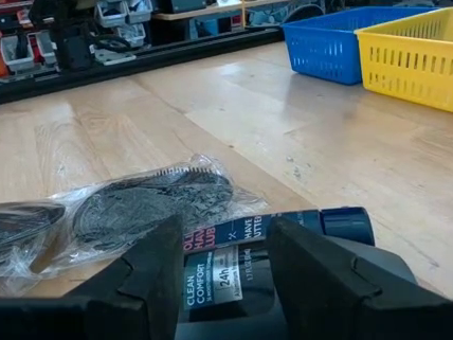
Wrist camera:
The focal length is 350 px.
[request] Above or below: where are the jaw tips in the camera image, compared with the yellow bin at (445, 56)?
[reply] below
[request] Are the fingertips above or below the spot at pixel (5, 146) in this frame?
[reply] below
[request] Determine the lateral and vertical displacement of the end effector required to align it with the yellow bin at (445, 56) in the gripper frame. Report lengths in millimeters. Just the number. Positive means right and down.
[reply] (180, -45)
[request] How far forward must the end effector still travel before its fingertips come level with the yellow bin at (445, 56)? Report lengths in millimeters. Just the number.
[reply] 177
